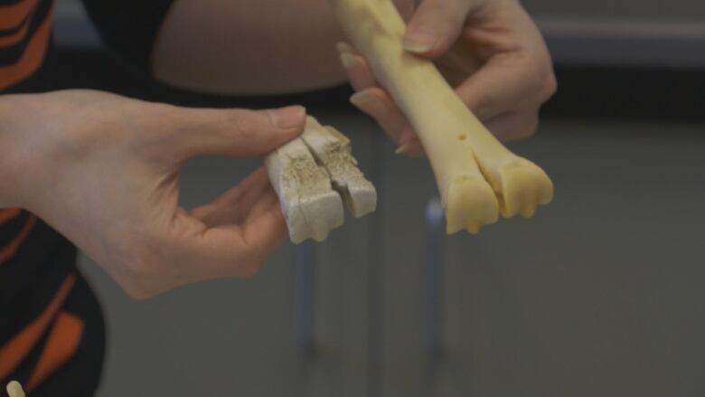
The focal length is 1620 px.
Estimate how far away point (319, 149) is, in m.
0.751
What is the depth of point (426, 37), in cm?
80.7
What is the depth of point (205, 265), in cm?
75.8
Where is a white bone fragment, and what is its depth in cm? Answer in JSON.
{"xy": [304, 193], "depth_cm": 72.7}
